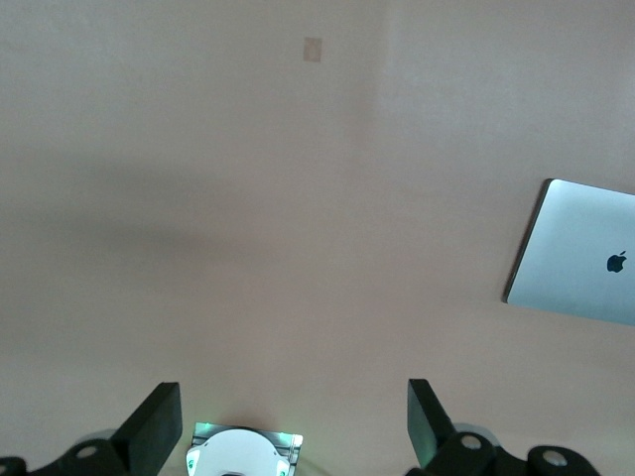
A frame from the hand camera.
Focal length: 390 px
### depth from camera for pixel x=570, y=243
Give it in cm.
60.0 centimetres

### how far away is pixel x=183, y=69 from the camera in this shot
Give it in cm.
51.0 centimetres

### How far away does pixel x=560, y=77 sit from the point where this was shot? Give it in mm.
530 millimetres

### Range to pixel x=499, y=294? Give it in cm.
62.8 centimetres

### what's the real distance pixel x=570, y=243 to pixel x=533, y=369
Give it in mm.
236 millimetres

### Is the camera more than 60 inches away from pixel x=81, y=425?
no

